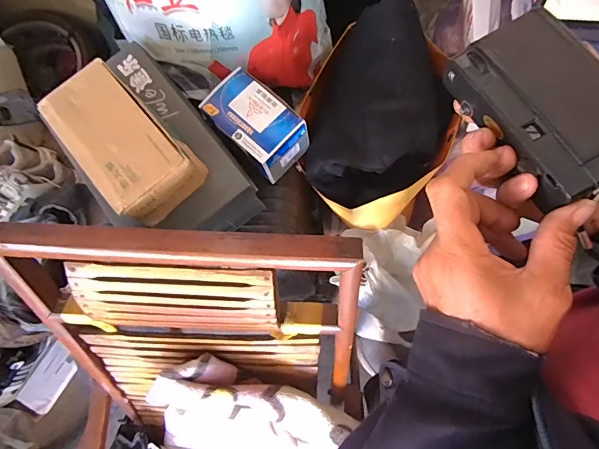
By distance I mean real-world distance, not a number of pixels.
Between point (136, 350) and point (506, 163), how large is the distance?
23.26 inches

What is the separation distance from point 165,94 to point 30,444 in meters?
1.011

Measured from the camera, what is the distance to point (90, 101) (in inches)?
19.62

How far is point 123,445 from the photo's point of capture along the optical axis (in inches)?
30.63

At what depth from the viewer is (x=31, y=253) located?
0.443 metres

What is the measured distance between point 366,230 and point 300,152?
0.632ft

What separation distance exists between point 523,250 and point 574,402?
10.2 cm

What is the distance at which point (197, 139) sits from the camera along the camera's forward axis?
54.2 centimetres

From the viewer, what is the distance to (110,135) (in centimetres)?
48.6

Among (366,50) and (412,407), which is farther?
(366,50)

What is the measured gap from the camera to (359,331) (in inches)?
41.38

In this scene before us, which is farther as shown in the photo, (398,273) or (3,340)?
(3,340)

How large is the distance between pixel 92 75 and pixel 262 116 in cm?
21.8

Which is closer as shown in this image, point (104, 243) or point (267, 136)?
point (104, 243)

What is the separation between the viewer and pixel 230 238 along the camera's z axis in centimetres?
45.3

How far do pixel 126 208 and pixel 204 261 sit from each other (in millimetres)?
113

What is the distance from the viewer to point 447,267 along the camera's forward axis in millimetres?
239

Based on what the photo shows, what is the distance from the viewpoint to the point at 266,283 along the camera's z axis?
44.5 centimetres

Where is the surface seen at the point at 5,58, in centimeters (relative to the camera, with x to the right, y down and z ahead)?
(-66.1, -37.3, 90.8)

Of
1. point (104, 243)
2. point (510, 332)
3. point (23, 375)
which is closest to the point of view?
point (510, 332)

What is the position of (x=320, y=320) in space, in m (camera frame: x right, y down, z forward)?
(0.029, 0.130, 0.533)

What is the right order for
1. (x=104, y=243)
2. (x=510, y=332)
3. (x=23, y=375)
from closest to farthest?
(x=510, y=332) < (x=104, y=243) < (x=23, y=375)

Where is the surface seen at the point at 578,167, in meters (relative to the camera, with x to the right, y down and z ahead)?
(0.167, -0.034, 0.233)
